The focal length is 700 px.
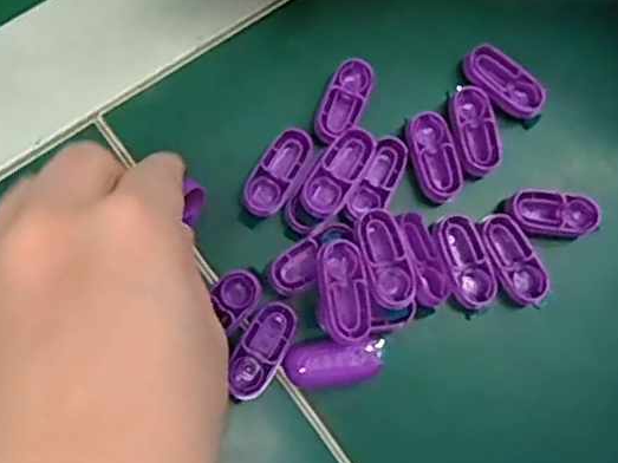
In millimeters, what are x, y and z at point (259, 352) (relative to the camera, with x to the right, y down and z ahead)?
(-17, 41, 236)

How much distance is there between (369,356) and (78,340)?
0.111 meters

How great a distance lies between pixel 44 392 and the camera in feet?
0.497

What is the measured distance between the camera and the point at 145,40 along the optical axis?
26.5cm

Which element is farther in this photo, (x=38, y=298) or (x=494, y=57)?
(x=494, y=57)

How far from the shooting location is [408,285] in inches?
9.27

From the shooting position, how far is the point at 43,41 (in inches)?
10.17

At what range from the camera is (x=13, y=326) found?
0.158 meters

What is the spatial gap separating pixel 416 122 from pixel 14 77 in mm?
151

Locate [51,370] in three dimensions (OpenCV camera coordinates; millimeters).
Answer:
(-56, 30, 153)

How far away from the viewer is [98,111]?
255 mm

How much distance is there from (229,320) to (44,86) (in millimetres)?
113

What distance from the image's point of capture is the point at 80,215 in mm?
165

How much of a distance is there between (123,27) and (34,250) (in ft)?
0.430

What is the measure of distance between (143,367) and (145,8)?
161mm

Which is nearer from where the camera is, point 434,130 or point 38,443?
point 38,443

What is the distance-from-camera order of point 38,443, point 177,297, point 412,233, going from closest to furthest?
1. point 38,443
2. point 177,297
3. point 412,233

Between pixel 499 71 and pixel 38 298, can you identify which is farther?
pixel 499 71

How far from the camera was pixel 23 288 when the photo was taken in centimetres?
16.0

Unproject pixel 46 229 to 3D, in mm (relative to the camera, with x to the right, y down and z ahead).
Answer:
(-62, 0, 164)

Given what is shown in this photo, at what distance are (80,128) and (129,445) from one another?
140mm

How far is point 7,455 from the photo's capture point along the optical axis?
148 millimetres

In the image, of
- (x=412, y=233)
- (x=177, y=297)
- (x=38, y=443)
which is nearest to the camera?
(x=38, y=443)
